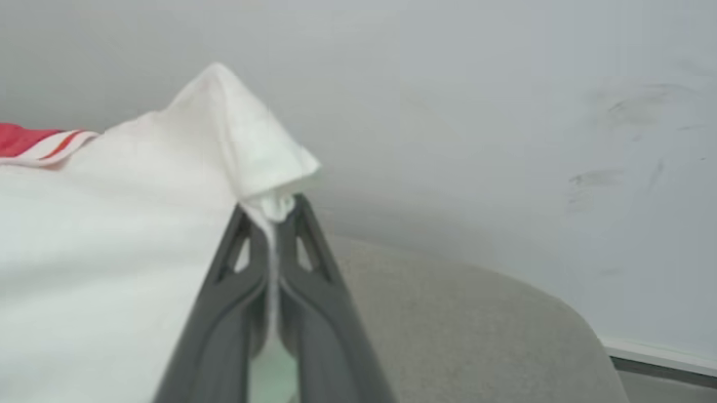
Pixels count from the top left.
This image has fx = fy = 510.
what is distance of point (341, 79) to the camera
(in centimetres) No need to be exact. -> 50 centimetres.
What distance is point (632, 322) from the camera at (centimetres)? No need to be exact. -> 83 centimetres.
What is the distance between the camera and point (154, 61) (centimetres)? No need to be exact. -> 47 centimetres.
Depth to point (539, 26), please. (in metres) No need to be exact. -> 0.47 metres.
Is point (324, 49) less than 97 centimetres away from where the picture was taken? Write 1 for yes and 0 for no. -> 1
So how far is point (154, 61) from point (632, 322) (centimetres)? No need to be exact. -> 77 centimetres.
